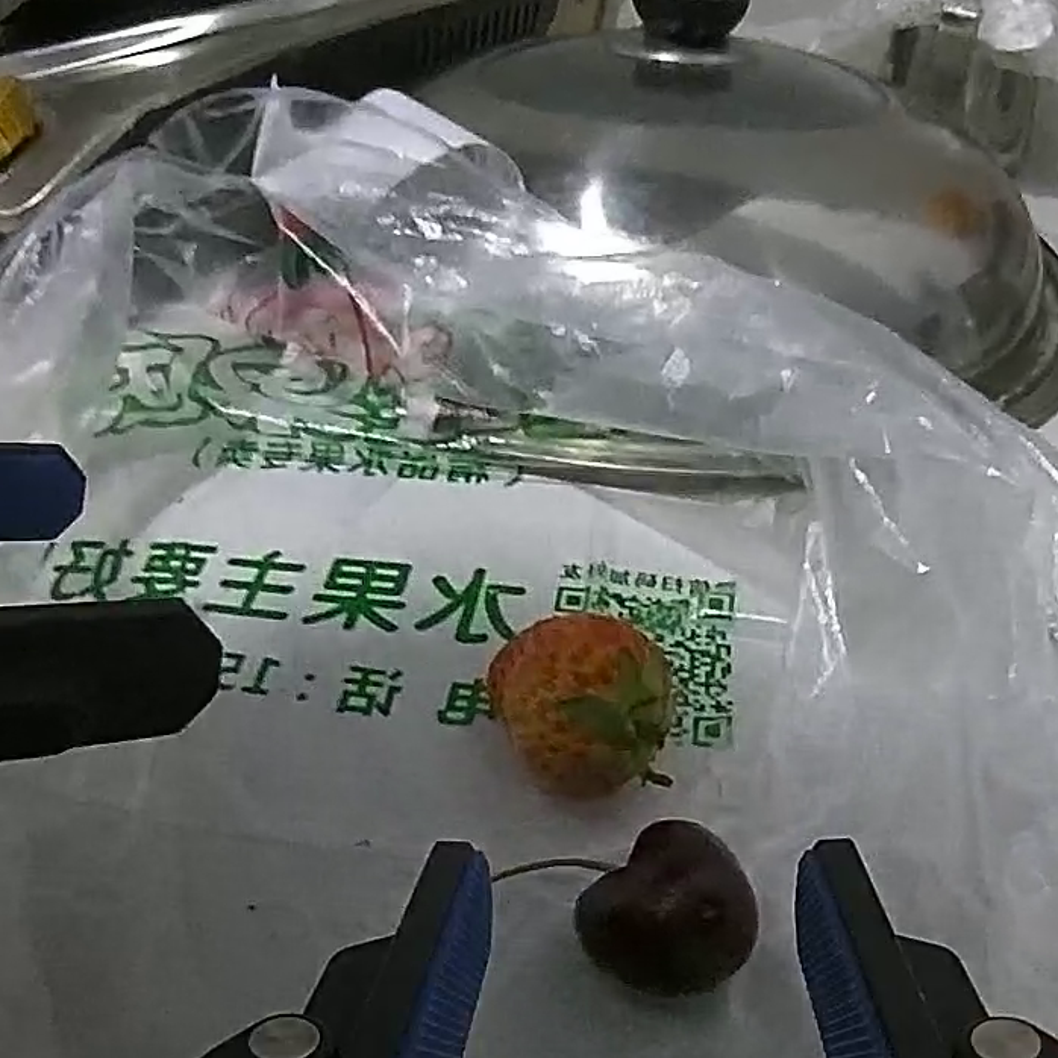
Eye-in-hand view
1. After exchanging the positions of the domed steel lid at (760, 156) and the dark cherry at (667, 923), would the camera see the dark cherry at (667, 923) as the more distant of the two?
yes
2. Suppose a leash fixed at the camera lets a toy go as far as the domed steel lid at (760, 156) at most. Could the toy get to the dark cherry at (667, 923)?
yes
